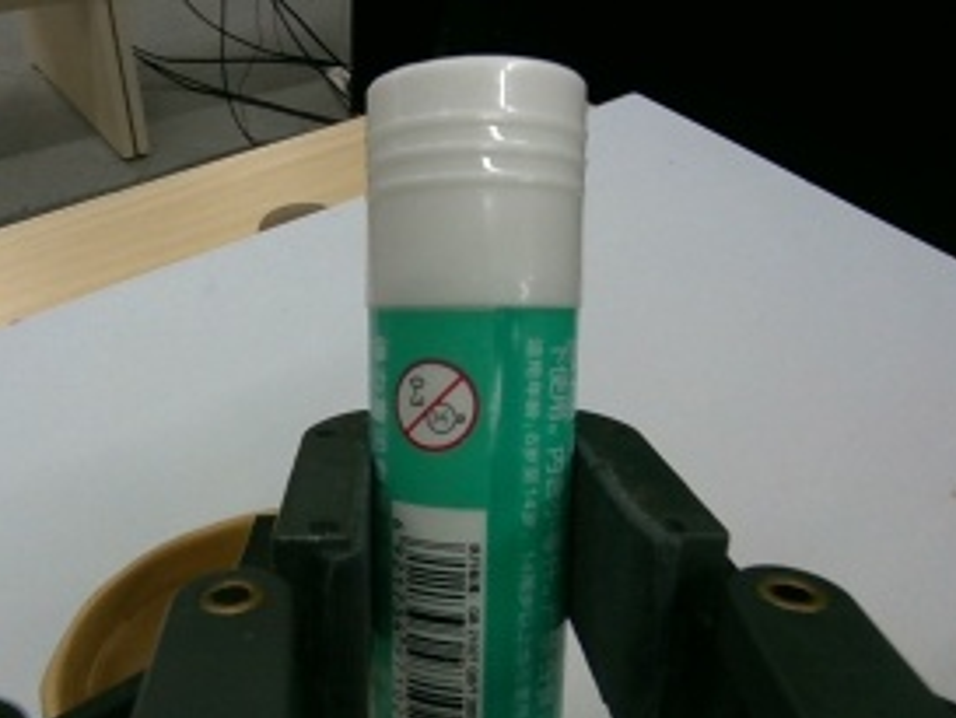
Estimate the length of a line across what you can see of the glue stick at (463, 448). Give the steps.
True size ≈ 2.1 cm
Endpoints: (372, 448), (569, 448)
Size in the image = 569 - 372 = 197 px
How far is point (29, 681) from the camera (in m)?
0.211
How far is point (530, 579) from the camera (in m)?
0.079
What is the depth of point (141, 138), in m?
1.608
